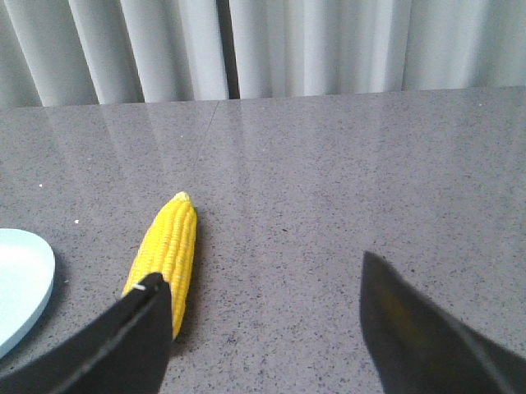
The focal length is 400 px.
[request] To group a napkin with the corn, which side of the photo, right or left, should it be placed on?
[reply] left
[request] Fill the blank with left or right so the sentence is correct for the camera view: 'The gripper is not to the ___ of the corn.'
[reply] left
